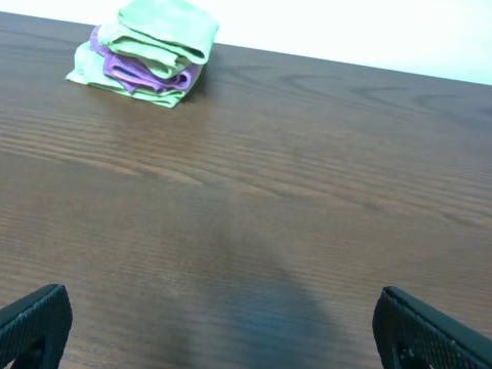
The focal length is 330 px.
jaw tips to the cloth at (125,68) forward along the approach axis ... 0.330 meters.
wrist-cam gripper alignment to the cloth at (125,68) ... Left: 0.108 meters / up: 0.025 meters.
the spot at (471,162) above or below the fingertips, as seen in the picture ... Above.
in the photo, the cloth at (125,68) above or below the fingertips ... Above.
